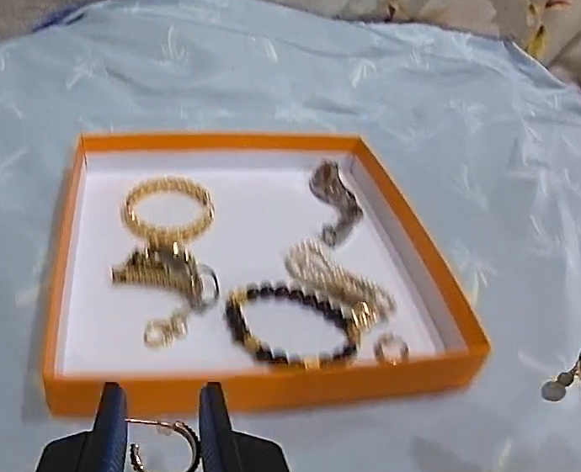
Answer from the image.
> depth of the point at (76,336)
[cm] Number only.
23.5
